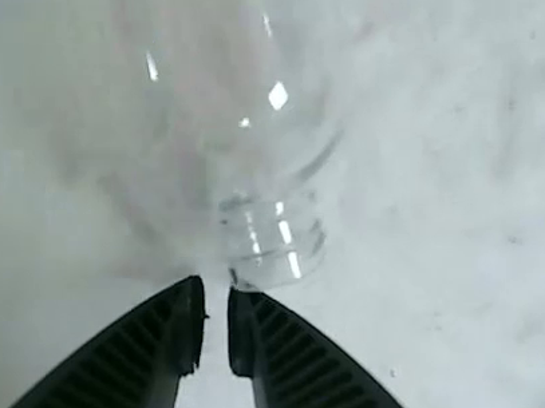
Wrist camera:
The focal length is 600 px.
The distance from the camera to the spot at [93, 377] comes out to 4.0 in.
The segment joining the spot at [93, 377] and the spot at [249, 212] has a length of 2.3 in.
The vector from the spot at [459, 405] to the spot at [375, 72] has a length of 3.4 in.
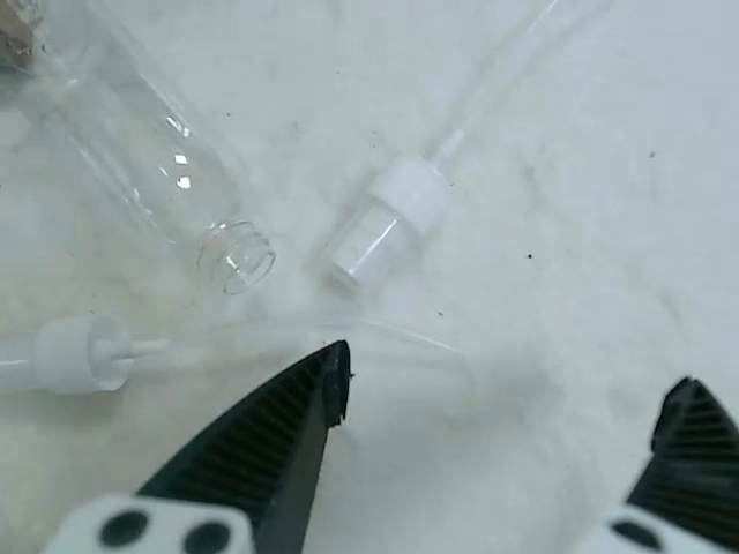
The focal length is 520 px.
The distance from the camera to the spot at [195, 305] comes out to 6.6 in.
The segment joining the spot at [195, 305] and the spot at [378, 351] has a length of 2.4 in.
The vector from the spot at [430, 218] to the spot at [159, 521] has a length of 4.3 in.
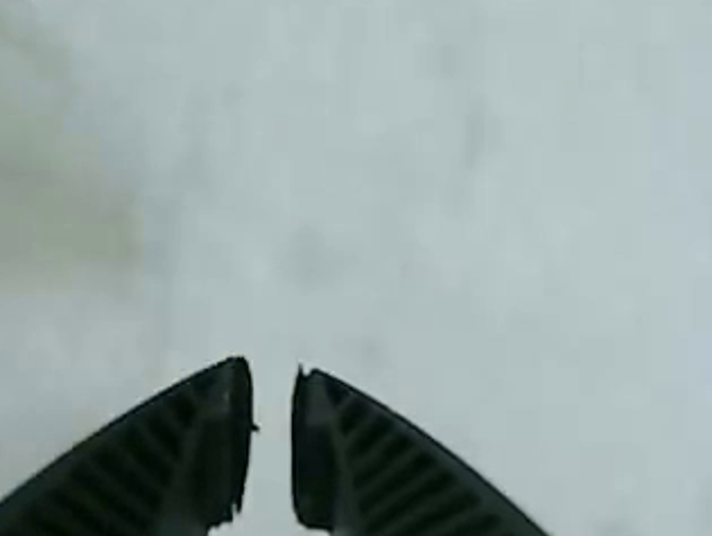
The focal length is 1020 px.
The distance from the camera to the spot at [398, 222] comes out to 6.3 in.
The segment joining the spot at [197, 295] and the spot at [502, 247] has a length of 2.0 in.
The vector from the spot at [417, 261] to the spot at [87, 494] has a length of 2.9 in.
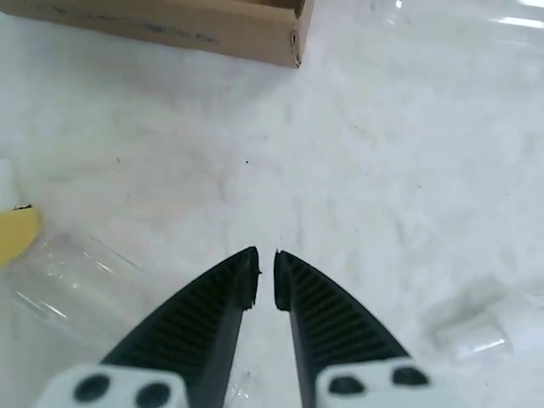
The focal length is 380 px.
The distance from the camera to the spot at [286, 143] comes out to 7.5 in.
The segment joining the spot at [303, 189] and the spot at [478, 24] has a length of 4.5 in.
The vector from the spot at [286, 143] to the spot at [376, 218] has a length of 2.3 in.
